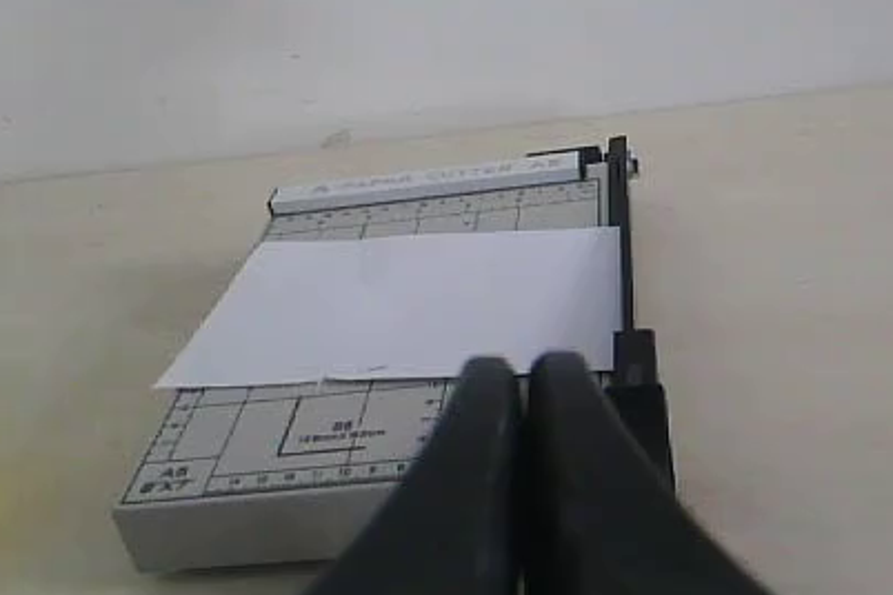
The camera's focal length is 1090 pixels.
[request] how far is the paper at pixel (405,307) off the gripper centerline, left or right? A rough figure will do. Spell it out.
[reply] left by five centimetres
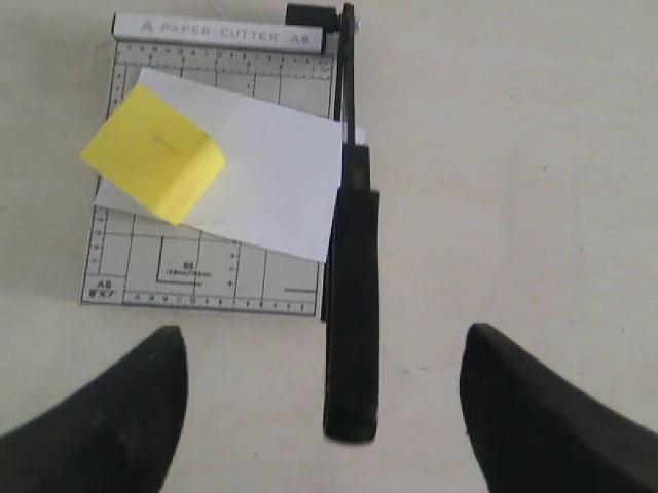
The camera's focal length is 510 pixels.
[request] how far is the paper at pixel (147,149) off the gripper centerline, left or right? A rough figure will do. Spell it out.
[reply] left by eleven centimetres
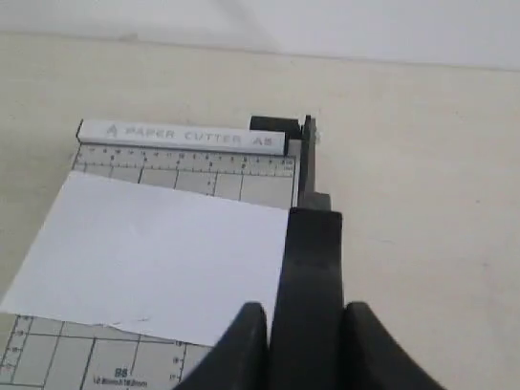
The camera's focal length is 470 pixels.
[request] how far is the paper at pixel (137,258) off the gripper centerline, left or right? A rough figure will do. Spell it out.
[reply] left by eleven centimetres
